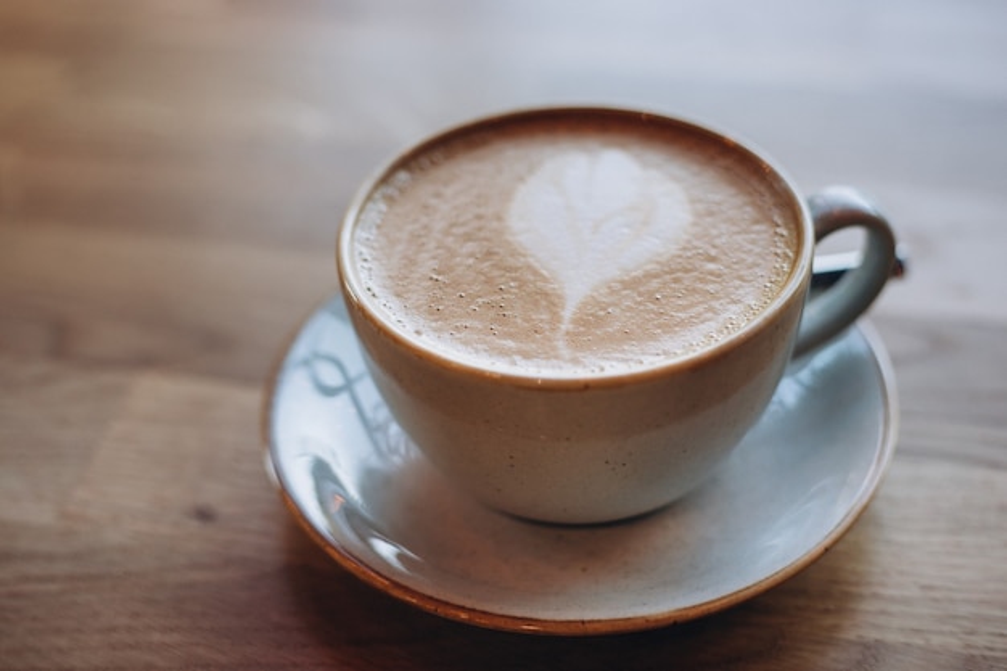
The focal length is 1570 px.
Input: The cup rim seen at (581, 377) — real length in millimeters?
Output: I'd put the cup rim seen at (581, 377) at 107 mm.
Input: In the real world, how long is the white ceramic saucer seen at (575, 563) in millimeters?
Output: Probably 135 mm.
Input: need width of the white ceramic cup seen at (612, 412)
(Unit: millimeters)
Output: About 110 mm.
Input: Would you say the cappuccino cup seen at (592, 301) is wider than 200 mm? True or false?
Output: False
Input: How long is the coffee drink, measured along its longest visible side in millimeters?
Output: Best guess, 108 mm.
